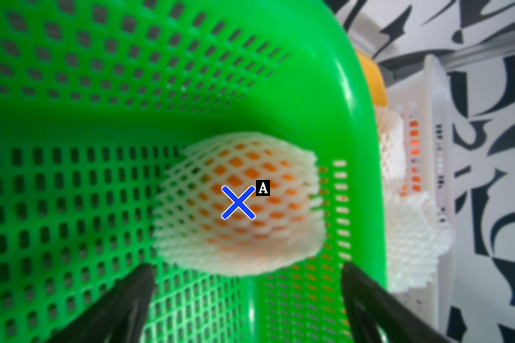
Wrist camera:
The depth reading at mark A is 0.103 metres.
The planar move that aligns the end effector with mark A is 0.002 metres left and 0.025 metres up.
